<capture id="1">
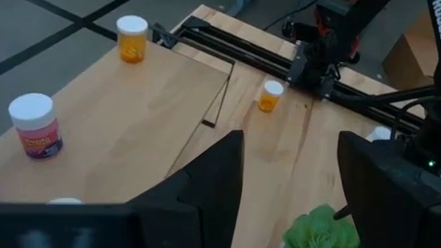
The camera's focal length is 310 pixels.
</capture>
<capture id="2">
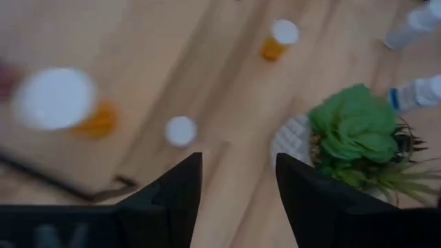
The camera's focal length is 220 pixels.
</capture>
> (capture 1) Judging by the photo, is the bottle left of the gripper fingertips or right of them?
left
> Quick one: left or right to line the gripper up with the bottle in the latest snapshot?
right
